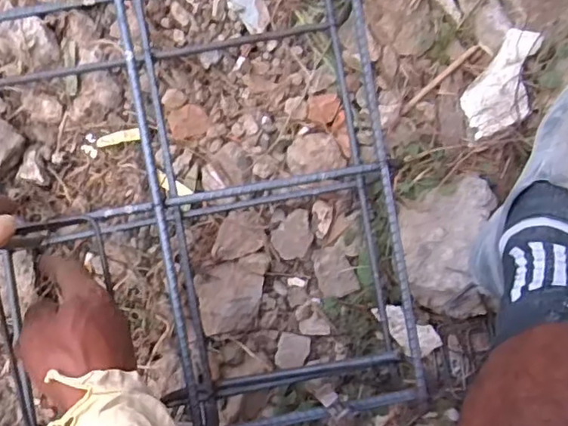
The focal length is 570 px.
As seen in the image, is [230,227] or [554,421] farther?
[230,227]

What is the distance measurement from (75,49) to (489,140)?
0.473m

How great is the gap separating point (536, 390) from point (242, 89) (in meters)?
0.457

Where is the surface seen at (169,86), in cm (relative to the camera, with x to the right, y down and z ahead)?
(-13.1, -14.5, 65.9)

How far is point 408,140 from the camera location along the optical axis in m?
0.645

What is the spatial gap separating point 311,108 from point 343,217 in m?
0.130

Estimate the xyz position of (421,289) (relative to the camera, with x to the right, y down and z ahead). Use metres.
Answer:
(0.152, 0.085, 0.634)

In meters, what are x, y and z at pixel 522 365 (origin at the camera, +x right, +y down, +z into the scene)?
(0.150, 0.096, 0.361)

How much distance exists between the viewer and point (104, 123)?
65.4cm

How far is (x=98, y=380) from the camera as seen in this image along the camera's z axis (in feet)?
1.152

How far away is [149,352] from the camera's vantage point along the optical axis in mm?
659

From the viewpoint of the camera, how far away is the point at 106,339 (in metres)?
0.388

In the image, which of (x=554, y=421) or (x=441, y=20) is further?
(x=441, y=20)

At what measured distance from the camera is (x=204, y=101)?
0.660m

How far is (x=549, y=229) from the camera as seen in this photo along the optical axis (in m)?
0.500

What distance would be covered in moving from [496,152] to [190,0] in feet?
1.279

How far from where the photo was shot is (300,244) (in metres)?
0.660

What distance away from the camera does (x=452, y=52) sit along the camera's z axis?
659mm

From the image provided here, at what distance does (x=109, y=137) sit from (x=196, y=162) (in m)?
0.101

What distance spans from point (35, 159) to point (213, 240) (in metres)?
0.214
